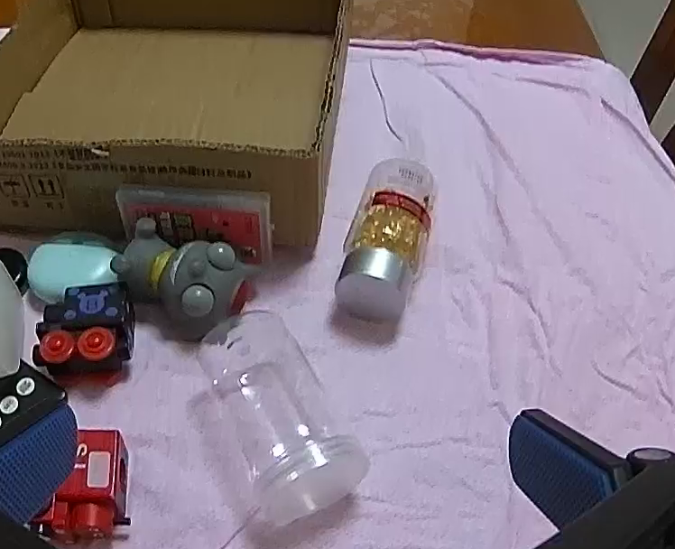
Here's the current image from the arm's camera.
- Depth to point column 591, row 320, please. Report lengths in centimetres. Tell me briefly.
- Somewhere near 37.5 cm.
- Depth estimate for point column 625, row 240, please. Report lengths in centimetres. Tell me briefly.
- 41.7 cm, roughly.
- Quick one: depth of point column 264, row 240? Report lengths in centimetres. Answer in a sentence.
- Point column 264, row 240 sits about 37.6 cm away.
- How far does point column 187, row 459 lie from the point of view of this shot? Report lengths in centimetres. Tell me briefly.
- Roughly 31.7 cm.
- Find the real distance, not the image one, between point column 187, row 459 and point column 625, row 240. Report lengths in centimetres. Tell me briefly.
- approx 30.5 cm
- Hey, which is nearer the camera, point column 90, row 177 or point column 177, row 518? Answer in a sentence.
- I'd say point column 177, row 518.
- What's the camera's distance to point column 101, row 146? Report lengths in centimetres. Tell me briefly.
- Maybe 34.5 cm.
